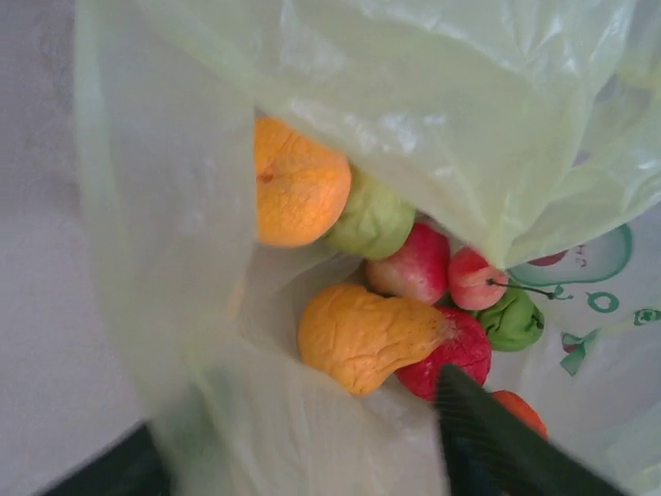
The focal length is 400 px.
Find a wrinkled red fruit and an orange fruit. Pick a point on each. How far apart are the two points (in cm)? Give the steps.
Wrinkled red fruit: pixel (467, 350), depth ≈ 25.0 cm
Orange fruit: pixel (304, 176), depth ≈ 18.4 cm
Offset across the image ≈ 13.8 cm
Depth offset = 25.0 - 18.4 = 6.6 cm
Total distance = √(offset across the image² + depth offset²) = √(13.8² + 6.6²) = 15.3 cm
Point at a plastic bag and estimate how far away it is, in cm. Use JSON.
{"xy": [163, 173], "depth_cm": 21.7}
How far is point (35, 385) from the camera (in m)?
0.193
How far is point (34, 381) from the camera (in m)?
0.193
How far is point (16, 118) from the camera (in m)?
0.203
